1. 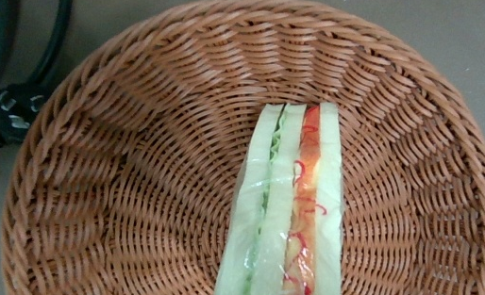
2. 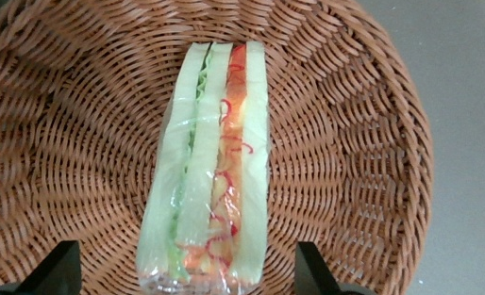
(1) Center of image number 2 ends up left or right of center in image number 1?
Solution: right
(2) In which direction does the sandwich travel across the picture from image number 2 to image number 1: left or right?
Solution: right
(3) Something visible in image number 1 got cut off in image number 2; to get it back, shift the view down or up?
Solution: up
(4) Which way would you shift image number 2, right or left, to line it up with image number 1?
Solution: right
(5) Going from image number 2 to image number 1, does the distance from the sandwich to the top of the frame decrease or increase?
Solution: increase
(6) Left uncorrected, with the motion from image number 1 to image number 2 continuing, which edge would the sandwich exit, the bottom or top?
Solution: top
